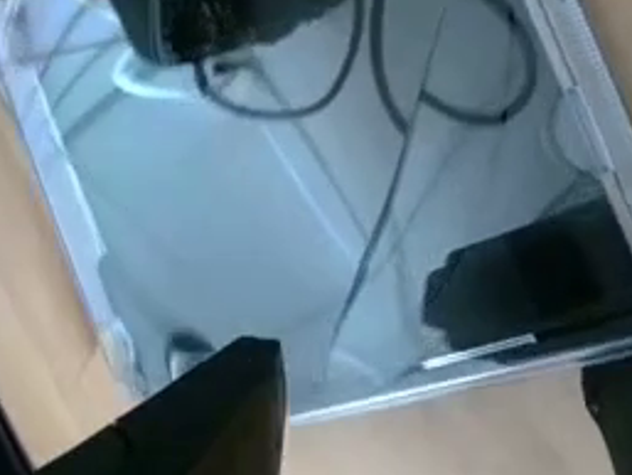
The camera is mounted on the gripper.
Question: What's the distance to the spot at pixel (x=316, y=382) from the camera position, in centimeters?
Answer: approximately 13.1 centimeters

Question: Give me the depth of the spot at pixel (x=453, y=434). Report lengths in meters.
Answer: approximately 0.114 meters

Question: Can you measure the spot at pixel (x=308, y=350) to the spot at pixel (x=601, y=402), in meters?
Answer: approximately 0.050 meters

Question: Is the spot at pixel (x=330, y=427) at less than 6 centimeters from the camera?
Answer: no

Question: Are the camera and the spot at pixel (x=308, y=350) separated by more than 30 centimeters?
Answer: no

